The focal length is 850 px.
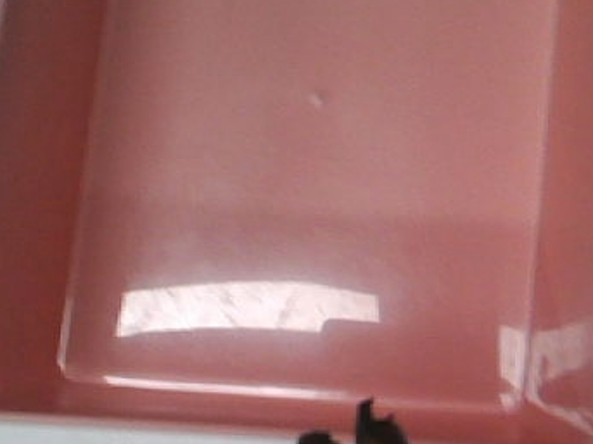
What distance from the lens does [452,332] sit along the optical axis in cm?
39.2

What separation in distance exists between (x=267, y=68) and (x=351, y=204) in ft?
0.261

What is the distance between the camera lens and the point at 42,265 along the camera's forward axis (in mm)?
379

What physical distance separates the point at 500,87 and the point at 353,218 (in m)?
0.096

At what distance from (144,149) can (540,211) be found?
192mm

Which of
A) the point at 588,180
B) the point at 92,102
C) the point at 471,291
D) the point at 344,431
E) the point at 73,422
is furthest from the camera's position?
the point at 92,102

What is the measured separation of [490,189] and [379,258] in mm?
62

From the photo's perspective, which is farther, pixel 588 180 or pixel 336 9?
pixel 336 9

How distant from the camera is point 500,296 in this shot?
39.4 cm

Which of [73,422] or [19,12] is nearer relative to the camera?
[73,422]

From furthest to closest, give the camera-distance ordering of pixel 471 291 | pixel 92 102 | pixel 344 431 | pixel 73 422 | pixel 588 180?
pixel 92 102, pixel 471 291, pixel 344 431, pixel 588 180, pixel 73 422

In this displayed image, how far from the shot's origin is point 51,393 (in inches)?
15.14

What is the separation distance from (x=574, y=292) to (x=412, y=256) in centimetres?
8.8

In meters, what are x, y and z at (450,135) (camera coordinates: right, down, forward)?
(0.074, -0.042, 0.409)

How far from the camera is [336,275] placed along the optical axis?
401mm

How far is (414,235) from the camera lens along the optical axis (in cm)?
40.2

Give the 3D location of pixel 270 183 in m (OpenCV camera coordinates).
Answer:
(-0.012, -0.018, 0.411)

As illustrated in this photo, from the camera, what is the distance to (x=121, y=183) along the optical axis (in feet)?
1.369

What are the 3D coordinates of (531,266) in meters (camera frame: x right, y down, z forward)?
(0.111, 0.021, 0.395)

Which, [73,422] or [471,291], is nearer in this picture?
[73,422]

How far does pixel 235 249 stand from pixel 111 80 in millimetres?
105

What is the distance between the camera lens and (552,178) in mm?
388

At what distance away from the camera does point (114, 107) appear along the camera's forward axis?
0.424 m
